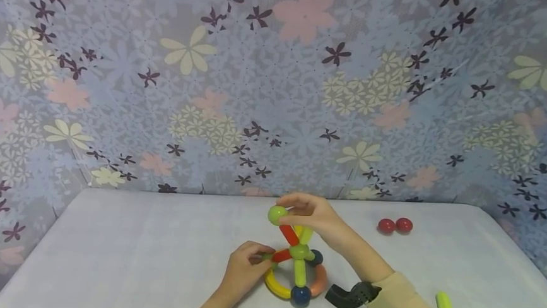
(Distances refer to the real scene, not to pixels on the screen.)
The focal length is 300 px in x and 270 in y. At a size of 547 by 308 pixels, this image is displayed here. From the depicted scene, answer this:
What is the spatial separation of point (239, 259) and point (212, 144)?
0.26 m

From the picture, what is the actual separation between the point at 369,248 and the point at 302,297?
162mm

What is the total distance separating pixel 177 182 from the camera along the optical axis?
74.7 cm

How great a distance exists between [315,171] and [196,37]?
40.9 centimetres

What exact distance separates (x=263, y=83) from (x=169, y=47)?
0.564ft

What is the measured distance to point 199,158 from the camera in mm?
676

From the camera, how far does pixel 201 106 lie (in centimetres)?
57.5

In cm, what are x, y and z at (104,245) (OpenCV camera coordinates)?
(-35.1, 21.1, 61.7)

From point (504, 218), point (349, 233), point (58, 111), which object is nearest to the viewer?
point (349, 233)

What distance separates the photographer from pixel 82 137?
635 mm

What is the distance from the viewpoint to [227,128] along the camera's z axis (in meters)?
0.61

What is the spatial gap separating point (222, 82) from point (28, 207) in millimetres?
467

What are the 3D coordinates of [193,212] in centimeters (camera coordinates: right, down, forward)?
(-19.2, 15.4, 72.2)

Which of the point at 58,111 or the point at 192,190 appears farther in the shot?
the point at 192,190

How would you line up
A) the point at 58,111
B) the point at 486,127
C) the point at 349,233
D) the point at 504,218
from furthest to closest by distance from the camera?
the point at 504,218
the point at 486,127
the point at 58,111
the point at 349,233

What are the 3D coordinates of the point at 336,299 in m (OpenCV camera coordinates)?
(0.088, 0.228, 0.447)

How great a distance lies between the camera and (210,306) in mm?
472

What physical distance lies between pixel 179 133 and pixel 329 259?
43.4 cm

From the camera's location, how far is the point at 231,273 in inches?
20.35

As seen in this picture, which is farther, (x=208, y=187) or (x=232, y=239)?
(x=208, y=187)

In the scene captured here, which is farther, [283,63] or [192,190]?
[192,190]

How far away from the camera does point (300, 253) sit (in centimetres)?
52.9

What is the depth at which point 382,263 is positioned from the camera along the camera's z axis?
450 mm
